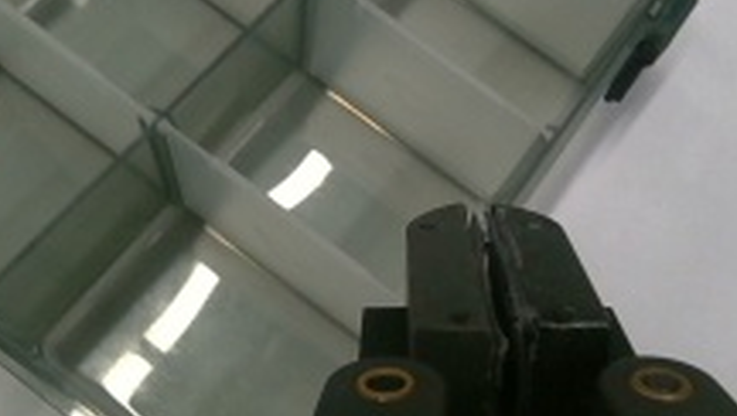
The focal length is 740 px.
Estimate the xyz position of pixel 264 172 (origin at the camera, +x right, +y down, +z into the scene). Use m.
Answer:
(-0.026, -0.009, 0.189)

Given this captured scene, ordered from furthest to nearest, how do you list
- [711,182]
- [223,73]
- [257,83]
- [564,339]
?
1. [711,182]
2. [257,83]
3. [223,73]
4. [564,339]

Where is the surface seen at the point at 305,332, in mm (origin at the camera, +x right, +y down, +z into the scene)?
(-15, 30, 175)

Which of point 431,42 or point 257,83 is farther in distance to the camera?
point 431,42

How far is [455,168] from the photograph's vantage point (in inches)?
7.44

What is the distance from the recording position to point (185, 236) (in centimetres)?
18.0

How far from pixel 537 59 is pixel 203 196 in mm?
105

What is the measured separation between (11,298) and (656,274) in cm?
15.5

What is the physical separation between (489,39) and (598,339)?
150 mm

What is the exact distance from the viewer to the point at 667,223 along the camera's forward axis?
0.20 m

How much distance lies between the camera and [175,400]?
166mm

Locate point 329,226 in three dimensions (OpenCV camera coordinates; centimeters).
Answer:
(-1.0, 0.5, 18.6)

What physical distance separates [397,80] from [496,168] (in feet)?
0.10

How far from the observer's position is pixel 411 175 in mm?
194

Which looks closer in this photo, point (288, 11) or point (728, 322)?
point (288, 11)

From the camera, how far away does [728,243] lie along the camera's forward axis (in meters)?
0.20

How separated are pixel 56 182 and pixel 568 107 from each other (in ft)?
0.44

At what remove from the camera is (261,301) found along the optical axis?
6.94 inches

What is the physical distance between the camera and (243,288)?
17.7 cm

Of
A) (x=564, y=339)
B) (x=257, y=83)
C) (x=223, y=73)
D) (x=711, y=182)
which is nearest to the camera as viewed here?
(x=564, y=339)

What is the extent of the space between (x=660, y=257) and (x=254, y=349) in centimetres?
11.1

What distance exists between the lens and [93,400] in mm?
164
